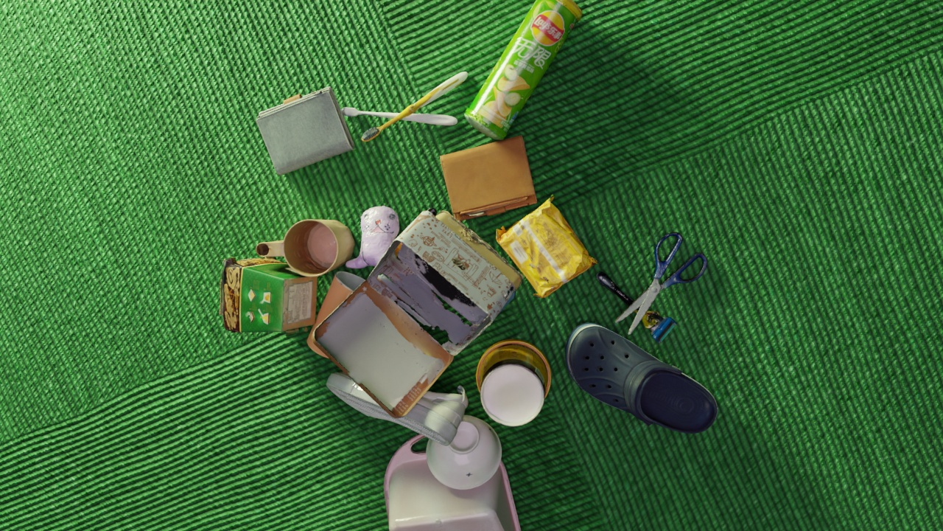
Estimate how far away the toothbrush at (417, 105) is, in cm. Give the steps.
Opposite edges: (361, 140), (467, 73)
Real size across the view ≈ 19.0 cm
Apparent size = sqrt((467 - 361)^2 + (140 - 73)^2) = 125 px
Focal length ≈ 680 px
Distance = focal length * real size / apparent size = 680 * 19.0 / 125 = 103.4 cm
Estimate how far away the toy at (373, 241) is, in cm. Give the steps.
Opposite edges: (384, 206), (364, 267)
Real size across the view ≈ 10.1 cm
Apparent size = sqrt((384 - 364)^2 + (267 - 206)^2) = 64 px
Distance = focal length * real size / apparent size = 680 * 10.1 / 64 = 107.3 cm
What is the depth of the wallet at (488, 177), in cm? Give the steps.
Opposite edges: (446, 190), (530, 170)
Real size across the view ≈ 13.2 cm
Apparent size = sqrt((530 - 446)^2 + (190 - 170)^2) = 86 px
Distance = focal length * real size / apparent size = 680 * 13.2 / 86 = 104.4 cm
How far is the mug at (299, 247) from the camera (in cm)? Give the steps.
Opposite edges: (256, 250), (354, 241)
Real size across the view ≈ 15.1 cm
Apparent size = sqrt((354 - 256)^2 + (250 - 241)^2) = 98 px
Distance = focal length * real size / apparent size = 680 * 15.1 / 98 = 104.8 cm
